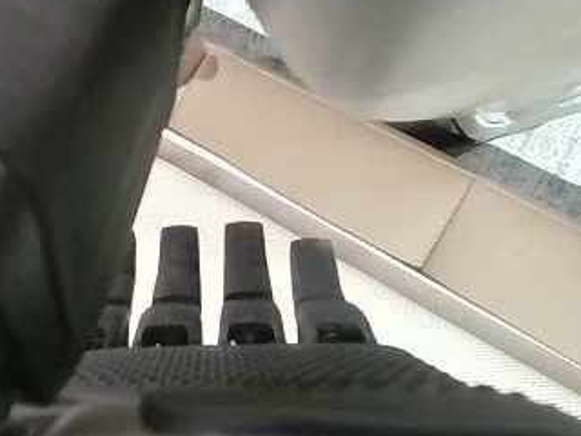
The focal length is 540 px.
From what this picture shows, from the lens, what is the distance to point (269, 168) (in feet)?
1.366

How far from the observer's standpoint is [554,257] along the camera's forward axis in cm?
41.4

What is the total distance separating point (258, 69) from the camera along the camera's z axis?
453mm

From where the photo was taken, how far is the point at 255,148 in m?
0.422

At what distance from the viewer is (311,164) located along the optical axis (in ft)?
1.386

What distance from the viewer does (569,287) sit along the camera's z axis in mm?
407

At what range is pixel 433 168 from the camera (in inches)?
16.91

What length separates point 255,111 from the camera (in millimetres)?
435

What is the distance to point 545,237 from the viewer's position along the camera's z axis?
1.369 feet
